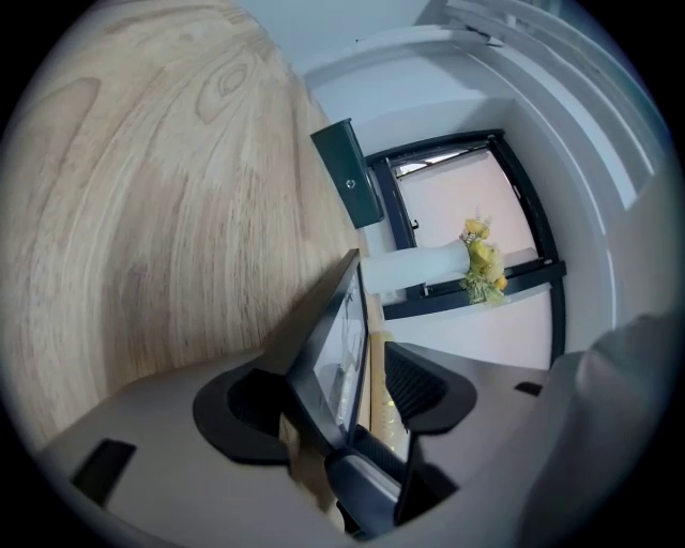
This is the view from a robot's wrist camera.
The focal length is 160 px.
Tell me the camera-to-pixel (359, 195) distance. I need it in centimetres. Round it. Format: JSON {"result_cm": 33}
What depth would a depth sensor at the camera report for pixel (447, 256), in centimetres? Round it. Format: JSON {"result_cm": 30}
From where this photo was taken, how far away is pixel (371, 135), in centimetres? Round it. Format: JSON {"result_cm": 70}
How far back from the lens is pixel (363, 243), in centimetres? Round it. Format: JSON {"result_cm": 45}
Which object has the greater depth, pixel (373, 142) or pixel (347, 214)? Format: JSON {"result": "pixel (373, 142)"}
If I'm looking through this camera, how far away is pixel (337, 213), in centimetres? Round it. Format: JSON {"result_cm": 29}
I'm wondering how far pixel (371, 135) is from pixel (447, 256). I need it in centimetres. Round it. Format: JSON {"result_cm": 80}
